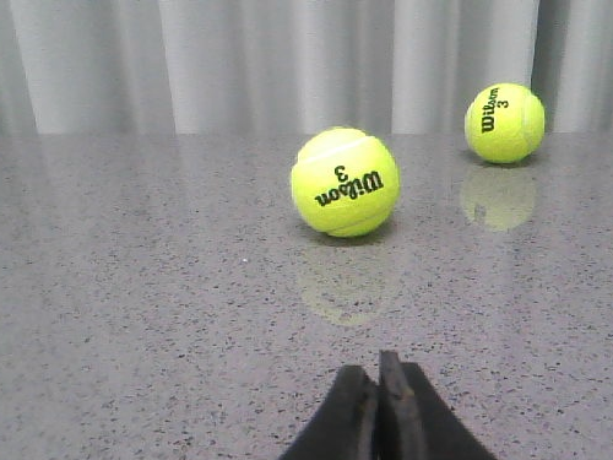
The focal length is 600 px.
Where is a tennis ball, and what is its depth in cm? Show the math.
Position in the image: (343, 174)
Edges: (291, 182), (399, 182)
Apparent size = 399 - 291 = 108 px
Physical size ≈ 6.6 cm
Depth = focal length × physical size / apparent size = 600 × 6.6 / 108 = 36.7 cm
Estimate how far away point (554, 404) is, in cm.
23.6
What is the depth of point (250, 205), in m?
0.440
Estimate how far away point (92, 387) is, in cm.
24.7
